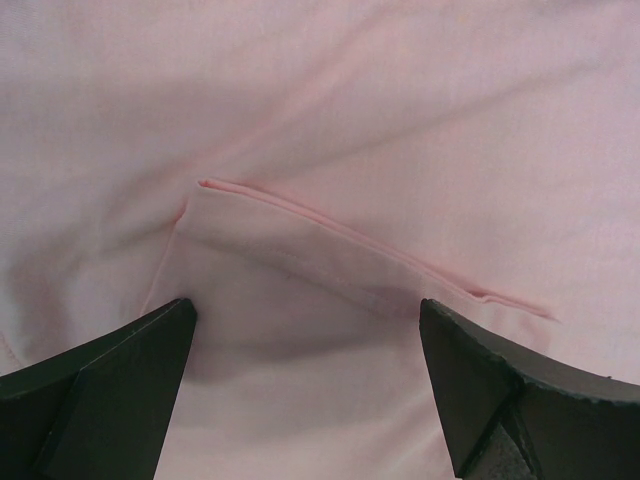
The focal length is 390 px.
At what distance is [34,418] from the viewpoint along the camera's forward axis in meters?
0.07

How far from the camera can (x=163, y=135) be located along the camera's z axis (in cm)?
13.3

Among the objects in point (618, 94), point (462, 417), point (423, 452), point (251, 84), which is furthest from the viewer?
point (423, 452)

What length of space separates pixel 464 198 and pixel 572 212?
0.167 feet

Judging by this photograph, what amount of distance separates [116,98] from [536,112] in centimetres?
15.3

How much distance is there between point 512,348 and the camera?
9.5 centimetres

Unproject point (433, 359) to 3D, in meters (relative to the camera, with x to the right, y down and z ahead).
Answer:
(0.036, 0.039, 0.130)

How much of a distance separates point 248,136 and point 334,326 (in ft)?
0.28

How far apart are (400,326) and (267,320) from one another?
5.8 centimetres

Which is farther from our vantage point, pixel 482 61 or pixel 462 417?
pixel 482 61

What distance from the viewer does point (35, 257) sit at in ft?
0.45

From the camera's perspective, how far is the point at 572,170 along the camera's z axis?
0.520 ft

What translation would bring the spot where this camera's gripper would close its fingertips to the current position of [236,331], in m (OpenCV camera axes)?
(-0.029, 0.012, 0.013)

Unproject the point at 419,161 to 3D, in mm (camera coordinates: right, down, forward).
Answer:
(35, -31, 148)

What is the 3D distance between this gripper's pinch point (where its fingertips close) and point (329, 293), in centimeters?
1.7

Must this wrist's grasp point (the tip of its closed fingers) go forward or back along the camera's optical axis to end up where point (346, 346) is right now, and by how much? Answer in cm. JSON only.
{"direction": "forward", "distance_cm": 2.3}

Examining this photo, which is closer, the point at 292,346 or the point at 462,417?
the point at 462,417

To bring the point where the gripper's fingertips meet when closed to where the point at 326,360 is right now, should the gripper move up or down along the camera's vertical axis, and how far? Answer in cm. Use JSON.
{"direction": "down", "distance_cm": 2.8}

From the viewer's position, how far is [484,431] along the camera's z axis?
9.0 cm

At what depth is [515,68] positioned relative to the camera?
0.14 metres

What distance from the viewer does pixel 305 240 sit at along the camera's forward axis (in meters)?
0.15

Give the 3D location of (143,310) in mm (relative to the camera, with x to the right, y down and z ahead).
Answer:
(-70, 26, 149)

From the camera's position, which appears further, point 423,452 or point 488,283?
point 423,452

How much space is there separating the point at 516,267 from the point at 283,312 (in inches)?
3.98

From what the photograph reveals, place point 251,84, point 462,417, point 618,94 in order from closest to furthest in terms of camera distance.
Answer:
point 462,417 → point 251,84 → point 618,94

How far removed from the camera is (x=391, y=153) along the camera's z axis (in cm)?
14.6

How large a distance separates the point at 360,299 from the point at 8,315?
0.437 ft
